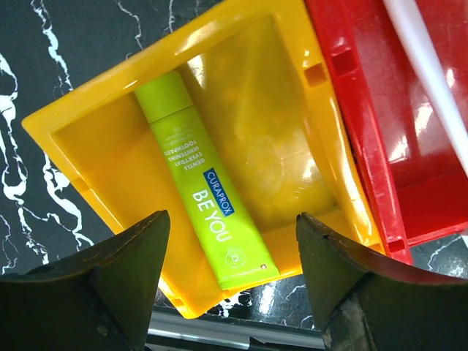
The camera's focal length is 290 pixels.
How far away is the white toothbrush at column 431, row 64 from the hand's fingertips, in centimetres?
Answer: 12.6 centimetres
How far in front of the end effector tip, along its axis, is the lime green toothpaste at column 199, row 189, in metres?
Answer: 0.023 metres
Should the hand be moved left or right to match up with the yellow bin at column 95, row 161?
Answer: left
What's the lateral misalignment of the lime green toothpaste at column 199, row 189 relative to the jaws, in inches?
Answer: 0.8 inches to the left
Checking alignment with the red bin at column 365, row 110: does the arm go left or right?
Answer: right
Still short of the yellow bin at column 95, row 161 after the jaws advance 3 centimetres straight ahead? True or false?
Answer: false
